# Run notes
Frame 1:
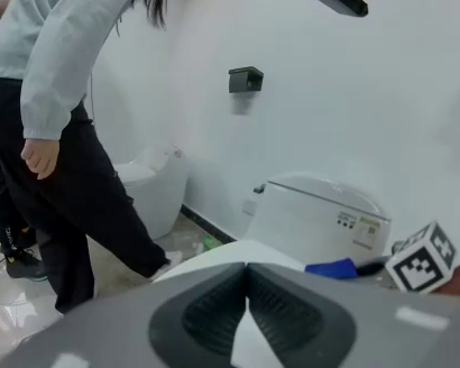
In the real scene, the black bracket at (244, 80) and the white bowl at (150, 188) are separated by 30.5 in, point to point.
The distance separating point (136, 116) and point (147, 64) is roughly 19.6 in.
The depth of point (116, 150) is 53.6 in.
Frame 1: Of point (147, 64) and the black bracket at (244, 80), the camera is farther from point (147, 64).
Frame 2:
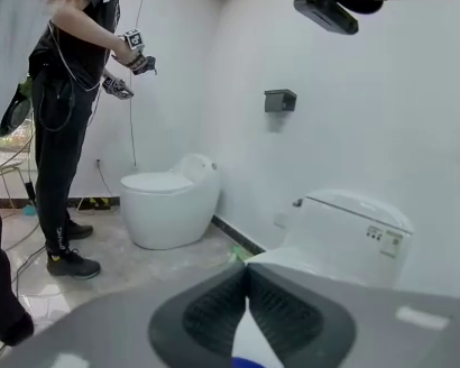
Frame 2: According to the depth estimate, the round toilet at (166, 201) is 37.1 in from the camera.
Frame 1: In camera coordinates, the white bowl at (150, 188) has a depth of 35.8 in.
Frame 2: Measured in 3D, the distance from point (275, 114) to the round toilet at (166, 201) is 33.6 in.
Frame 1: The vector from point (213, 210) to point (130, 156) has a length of 37.8 in.
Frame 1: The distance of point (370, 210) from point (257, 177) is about 24.9 in.
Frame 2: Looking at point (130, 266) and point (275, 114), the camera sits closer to point (130, 266).
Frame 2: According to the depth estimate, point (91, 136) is 47.8 in from the camera.
